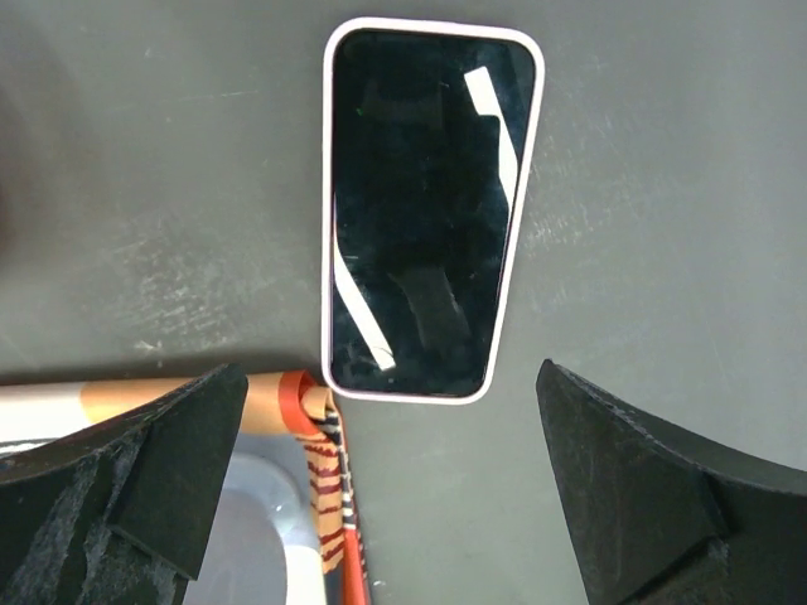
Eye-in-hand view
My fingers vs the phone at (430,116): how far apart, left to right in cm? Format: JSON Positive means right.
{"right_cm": 1.4}
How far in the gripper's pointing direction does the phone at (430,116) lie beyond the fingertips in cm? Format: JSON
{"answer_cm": 8.4}
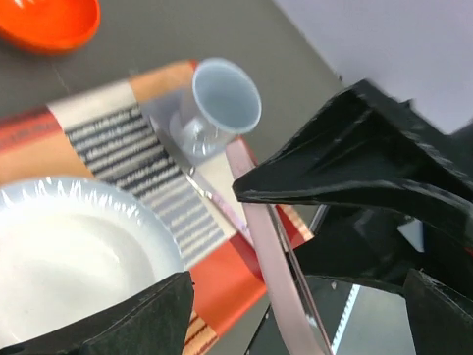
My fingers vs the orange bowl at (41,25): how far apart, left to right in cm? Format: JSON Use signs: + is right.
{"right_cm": -26.1}
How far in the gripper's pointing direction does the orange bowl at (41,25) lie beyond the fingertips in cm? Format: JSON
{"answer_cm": 32.4}
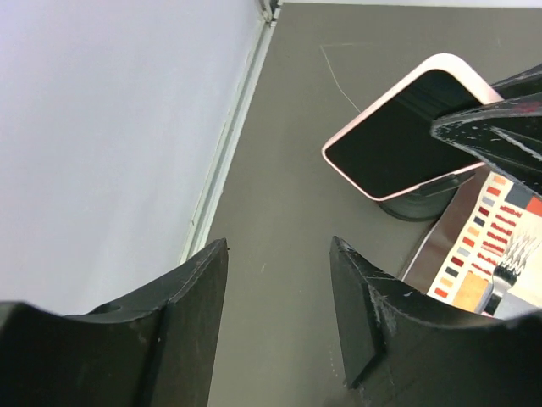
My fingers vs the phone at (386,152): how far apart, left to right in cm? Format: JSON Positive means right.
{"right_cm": 8.3}
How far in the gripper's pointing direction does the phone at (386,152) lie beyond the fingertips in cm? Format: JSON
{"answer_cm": 11.3}
